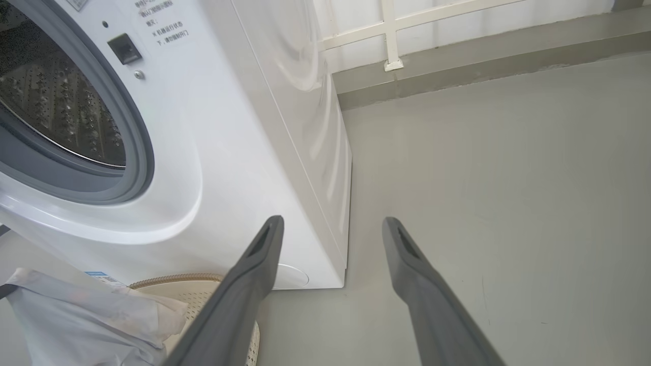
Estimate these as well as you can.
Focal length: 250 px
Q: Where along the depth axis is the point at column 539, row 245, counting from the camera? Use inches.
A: Its depth is about 16in.
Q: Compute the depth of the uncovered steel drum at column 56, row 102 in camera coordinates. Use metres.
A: Depth: 0.43m.
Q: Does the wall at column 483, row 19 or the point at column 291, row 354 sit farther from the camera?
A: Looks like the wall at column 483, row 19.
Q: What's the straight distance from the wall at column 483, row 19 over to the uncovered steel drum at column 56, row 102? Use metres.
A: About 1.30m, straight-line.
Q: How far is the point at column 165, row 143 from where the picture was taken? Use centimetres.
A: 27cm or so.
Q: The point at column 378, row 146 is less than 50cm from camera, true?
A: no
